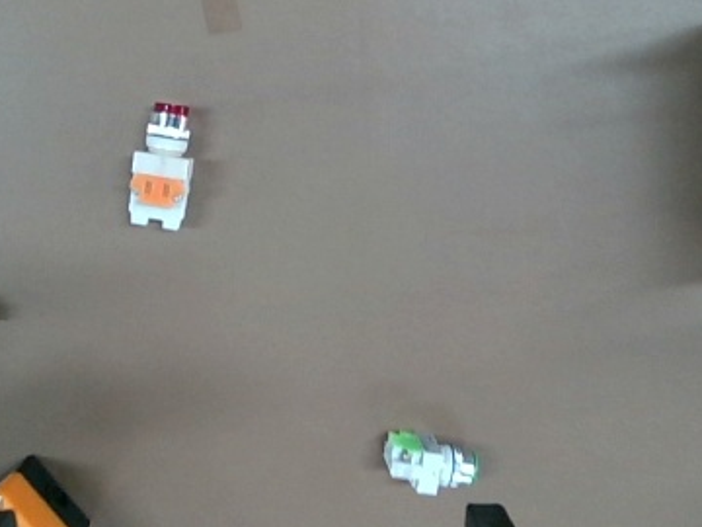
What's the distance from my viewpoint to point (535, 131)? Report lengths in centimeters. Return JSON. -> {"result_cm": 54.2}
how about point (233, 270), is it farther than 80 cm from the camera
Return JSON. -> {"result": false}
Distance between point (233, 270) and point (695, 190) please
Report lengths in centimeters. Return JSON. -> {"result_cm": 33.8}
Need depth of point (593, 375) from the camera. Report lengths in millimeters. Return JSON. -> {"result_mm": 578}
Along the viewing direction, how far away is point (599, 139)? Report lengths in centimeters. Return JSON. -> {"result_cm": 54.7}
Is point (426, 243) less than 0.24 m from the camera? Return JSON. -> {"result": false}
